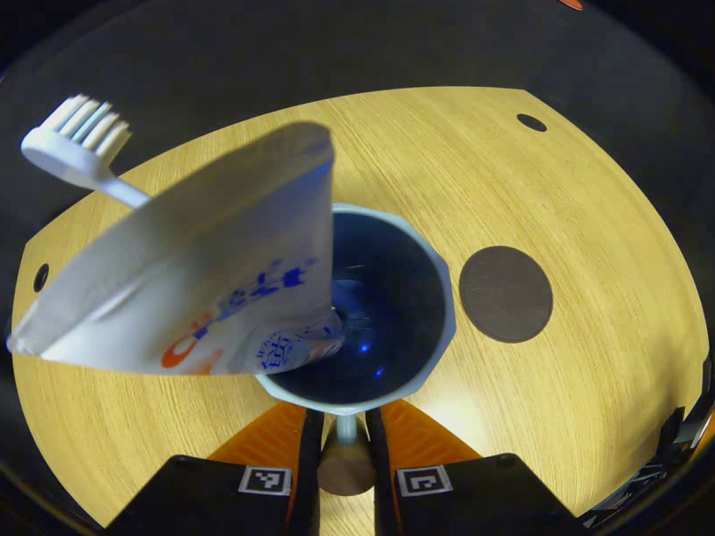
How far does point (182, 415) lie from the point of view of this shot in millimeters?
Approximately 196 mm
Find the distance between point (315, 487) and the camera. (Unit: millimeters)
Approximately 58 mm
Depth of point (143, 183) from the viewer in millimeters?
Approximately 309 mm
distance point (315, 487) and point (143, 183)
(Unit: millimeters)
Approximately 447 mm
